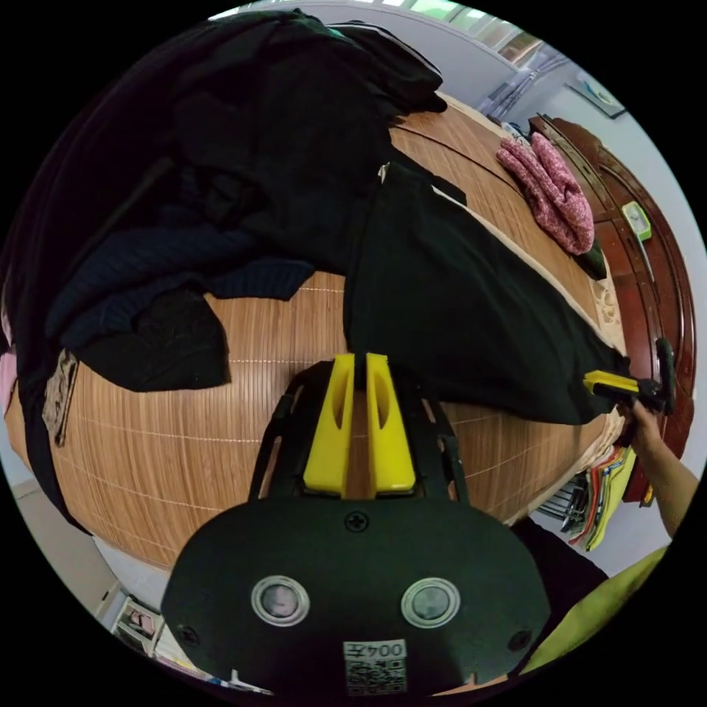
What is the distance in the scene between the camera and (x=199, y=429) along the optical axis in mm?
175

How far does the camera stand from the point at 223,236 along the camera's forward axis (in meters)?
0.158

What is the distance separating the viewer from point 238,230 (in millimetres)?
164

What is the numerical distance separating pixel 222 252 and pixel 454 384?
1.011ft

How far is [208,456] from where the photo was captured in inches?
6.84

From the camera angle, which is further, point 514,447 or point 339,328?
point 514,447

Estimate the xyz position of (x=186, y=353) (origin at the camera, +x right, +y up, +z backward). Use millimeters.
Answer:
(-160, 6, -156)

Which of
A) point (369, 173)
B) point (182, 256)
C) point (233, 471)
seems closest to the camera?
point (182, 256)

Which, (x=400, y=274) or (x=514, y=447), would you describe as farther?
(x=514, y=447)

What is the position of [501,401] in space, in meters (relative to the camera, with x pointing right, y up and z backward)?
(0.222, -0.063, -0.267)

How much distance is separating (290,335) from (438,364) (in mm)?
183

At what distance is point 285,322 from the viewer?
216mm

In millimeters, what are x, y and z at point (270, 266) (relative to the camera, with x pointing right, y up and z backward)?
(-95, 103, -204)

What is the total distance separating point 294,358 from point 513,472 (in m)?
0.415

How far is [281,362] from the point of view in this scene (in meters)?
0.210

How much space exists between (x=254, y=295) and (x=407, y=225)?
211 millimetres

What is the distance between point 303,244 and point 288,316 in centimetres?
8.0

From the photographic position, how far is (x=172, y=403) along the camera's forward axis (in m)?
0.169

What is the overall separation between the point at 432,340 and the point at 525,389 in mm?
198

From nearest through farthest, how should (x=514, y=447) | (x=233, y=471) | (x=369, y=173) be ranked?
1. (x=233, y=471)
2. (x=369, y=173)
3. (x=514, y=447)

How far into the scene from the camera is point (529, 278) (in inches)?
12.07

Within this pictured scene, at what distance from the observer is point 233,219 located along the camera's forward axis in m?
0.152
